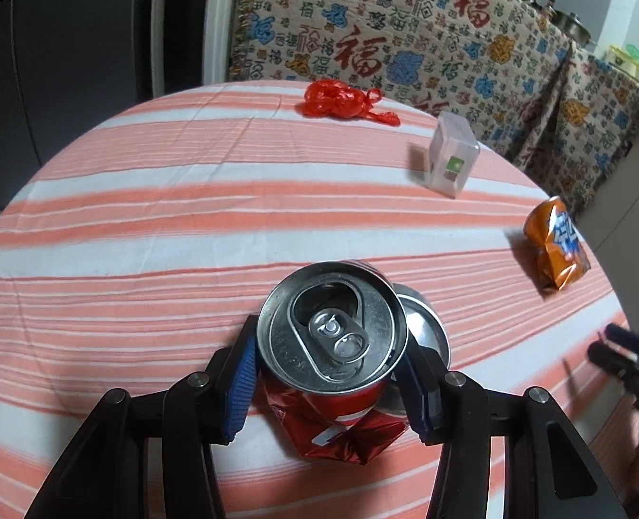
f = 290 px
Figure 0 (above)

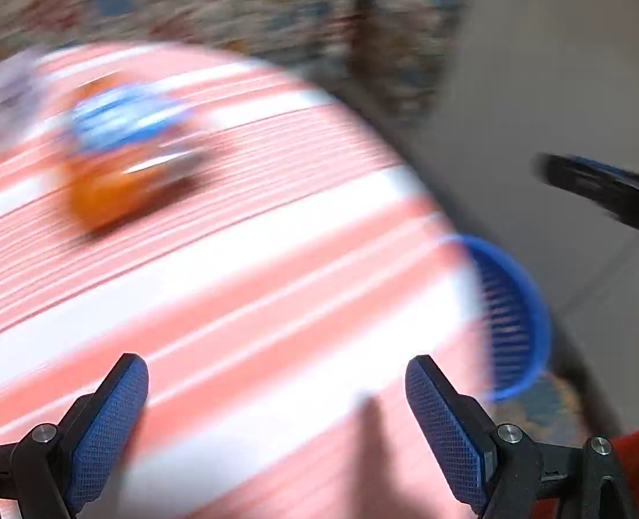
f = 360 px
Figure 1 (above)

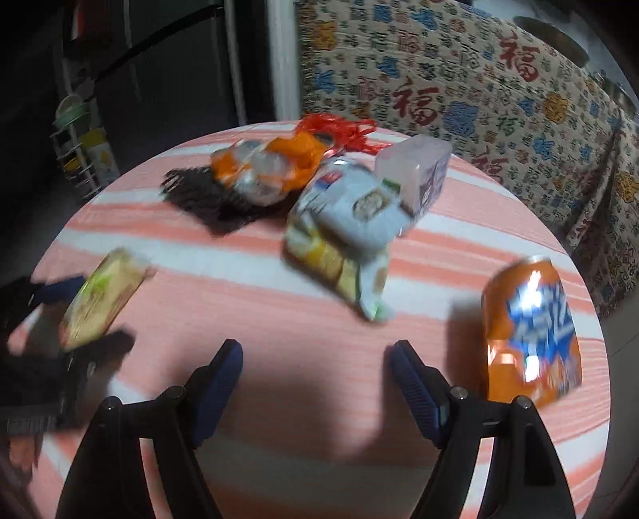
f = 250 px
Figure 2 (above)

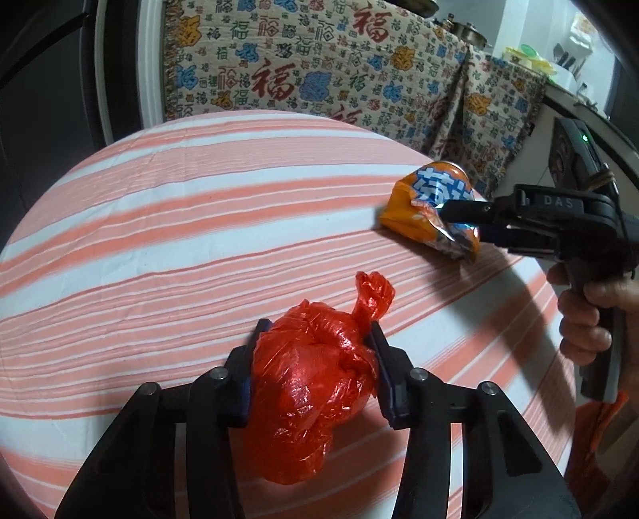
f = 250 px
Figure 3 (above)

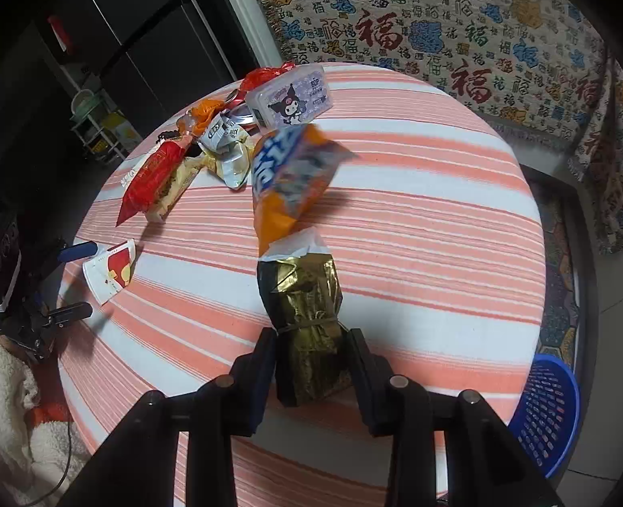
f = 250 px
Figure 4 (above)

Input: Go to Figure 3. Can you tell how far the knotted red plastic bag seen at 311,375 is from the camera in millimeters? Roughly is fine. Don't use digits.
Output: eighty-two millimetres
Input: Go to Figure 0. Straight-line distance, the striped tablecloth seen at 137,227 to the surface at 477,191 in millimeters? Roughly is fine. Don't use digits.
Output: three hundred five millimetres
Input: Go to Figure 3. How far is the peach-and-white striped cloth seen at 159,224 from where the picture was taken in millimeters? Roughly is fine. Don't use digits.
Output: one hundred fifty-seven millimetres
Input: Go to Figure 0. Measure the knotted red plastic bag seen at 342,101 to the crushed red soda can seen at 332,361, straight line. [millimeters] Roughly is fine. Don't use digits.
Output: two hundred eighty-one millimetres
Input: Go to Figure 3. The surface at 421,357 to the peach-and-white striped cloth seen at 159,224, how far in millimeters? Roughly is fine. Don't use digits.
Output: one hundred ninety-nine millimetres
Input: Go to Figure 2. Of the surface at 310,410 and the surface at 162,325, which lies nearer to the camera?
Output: the surface at 310,410
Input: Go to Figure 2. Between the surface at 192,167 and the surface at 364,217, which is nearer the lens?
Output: the surface at 364,217
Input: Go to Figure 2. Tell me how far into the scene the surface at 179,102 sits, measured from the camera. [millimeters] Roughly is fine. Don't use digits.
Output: five hundred four millimetres
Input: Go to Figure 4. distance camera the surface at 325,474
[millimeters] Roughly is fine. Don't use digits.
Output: ninety-five millimetres
